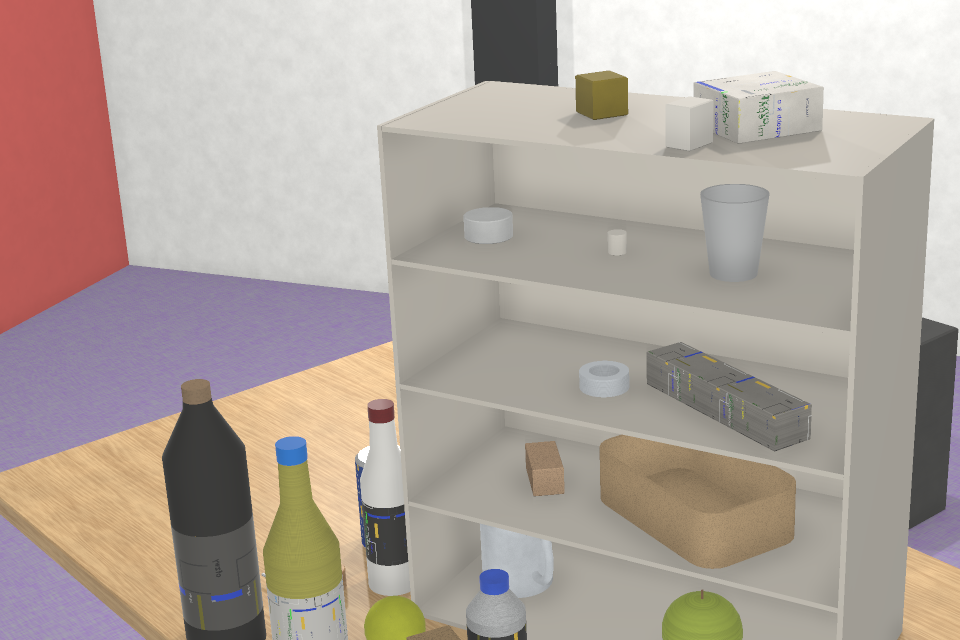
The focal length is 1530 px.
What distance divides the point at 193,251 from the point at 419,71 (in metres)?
1.145

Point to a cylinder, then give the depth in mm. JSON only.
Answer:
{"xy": [488, 225], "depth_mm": 1607}

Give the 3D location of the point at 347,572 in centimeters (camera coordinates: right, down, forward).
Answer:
(-15.9, 30.3, 183.5)

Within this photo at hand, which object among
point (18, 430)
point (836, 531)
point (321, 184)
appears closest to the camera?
point (836, 531)

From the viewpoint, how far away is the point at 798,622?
5.511 ft

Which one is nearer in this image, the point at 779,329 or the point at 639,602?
the point at 779,329

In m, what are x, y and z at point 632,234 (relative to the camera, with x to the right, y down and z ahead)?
(0.162, -0.091, 1.623)

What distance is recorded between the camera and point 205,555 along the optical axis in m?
1.622

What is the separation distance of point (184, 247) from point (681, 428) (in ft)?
13.381

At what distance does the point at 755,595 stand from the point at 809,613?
0.067 metres

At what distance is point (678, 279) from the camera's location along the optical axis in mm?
1487

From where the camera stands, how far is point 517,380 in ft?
5.344

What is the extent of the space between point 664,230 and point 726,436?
0.855 feet

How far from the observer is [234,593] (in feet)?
5.399

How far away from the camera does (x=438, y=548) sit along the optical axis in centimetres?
175.9

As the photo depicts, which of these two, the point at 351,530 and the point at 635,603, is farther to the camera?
the point at 351,530

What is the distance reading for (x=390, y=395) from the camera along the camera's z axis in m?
2.317

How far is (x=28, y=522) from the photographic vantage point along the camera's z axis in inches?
78.47
